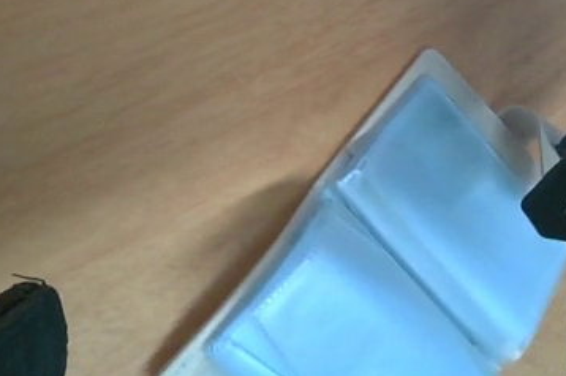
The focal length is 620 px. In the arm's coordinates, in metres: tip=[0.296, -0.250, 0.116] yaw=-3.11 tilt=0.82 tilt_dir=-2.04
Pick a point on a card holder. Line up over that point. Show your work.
Card holder: pixel (348, 362)
Spot straight below the gripper: (160, 287)
Offset right in the picture ≈ 0.060 m
Offset up in the picture ≈ -0.023 m
Picture right, in the arm's axes = (cos(yaw), sin(yaw)) = (cos(-3.11), sin(-3.11)) = (-1.000, -0.032)
Picture up, in the arm's axes = (-sin(yaw), cos(yaw)) = (0.032, -1.000)
Move = offset right * picture right + offset up * picture up = 0.060 * (-1.000, -0.032) + (-0.023) * (0.032, -1.000) = (-0.061, 0.021) m
Target = tip + move = (0.296, -0.250) + (-0.061, 0.021) = (0.235, -0.229) m
Distance to move = sqrt((-0.061)^2 + 0.021^2) = 0.065 m
Lined up before the move (within 0.02 m)? 0.065 >= 0.02, so no
